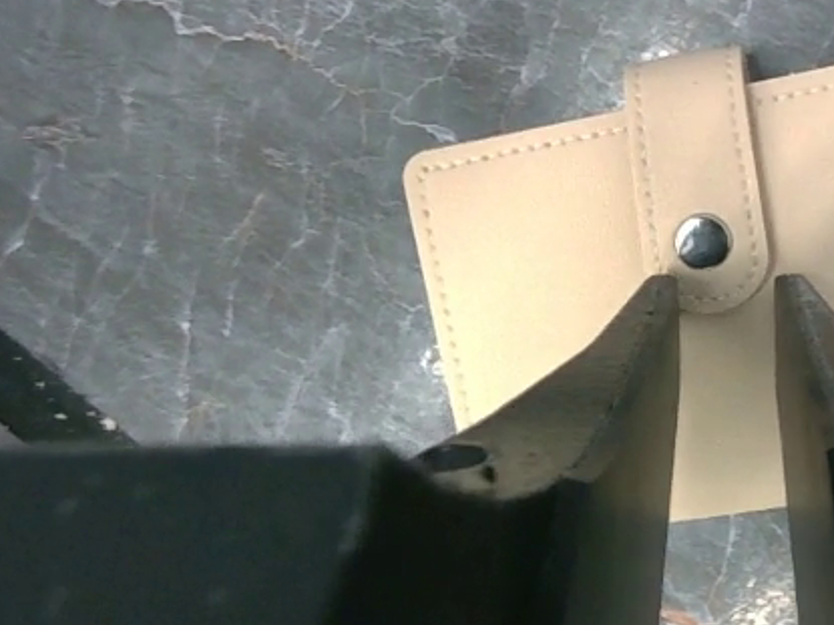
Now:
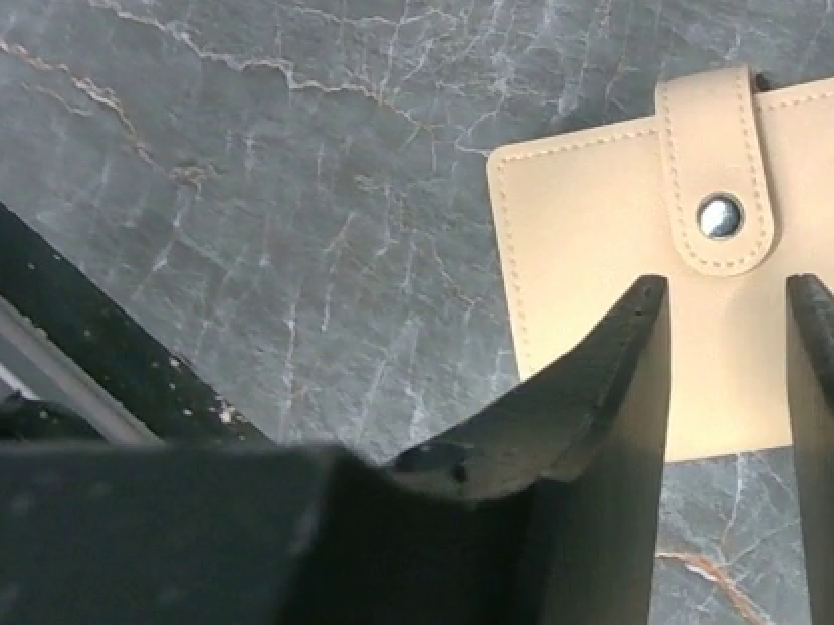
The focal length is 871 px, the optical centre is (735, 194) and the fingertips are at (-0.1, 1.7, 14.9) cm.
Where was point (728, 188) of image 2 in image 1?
[713, 204]
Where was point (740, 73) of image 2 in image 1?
[731, 59]
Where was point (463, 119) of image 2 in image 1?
[400, 84]
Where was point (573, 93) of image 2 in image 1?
[540, 59]
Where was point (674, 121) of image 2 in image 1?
[647, 117]
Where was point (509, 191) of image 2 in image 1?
[433, 208]
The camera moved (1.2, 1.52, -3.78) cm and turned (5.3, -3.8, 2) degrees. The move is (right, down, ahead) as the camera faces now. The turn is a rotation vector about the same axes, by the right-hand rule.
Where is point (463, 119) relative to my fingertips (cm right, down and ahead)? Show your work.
Same point in image 1: (400, 84)
Lens distortion: small
With the camera's turn undone = (400, 84) rotated by (-5.3, 3.8, -2) degrees = (465, 177)
Parallax in y = 177 − 119 = 58 px
Pixels from centre = 177 − 194 = -17 px
Depth = (focal length × move down − pixels from centre × move ahead) / parallax = (871 × 1.52 − (-17) × (-3.78)) / 58 = (1323.92 − 64.26) / 58 = 1259.66 / 58 = 21.7 cm
Right of the camera = (x − centre x) × depth / focal length = (463 − 735) × 21.7 / 871 = -6.8 cm
Down from the camera = (y − centre y) × depth / focal length = (119 − 194) × 21.7 / 871 = -1.9 cm
Offset = (right, down, depth) − fingertips = (-6.8, -1.9, 21.7) − (-0.1, 1.7, 14.9) = (-6.7, -3.6, 6.8) cm
Between the fingers? no
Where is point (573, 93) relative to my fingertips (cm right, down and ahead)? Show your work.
Same point in image 1: (540, 59)
Lens distortion: small
With the camera's turn undone = (540, 59) rotated by (-5.3, 3.8, -2) degrees = (598, 147)
Parallax in y = 147 − 93 = 54 px
Pixels from centre = 147 − 194 = -47 px
Depth = (focal length × move down − pixels from centre × move ahead) / parallax = (871 × 1.52 − (-47) × (-3.78)) / 54 = (1323.92 − 177.66) / 54 = 1146.26 / 54 = 21.2 cm
Right of the camera = (x − centre x) × depth / focal length = (573 − 735) × 21.2 / 871 = -3.9 cm
Down from the camera = (y − centre y) × depth / focal length = (93 − 194) × 21.2 / 871 = -2.5 cm
Offset = (right, down, depth) − fingertips = (-3.9, -2.5, 21.2) − (-0.1, 1.7, 14.9) = (-3.8, -4.2, 6.3) cm
Between the fingers? no
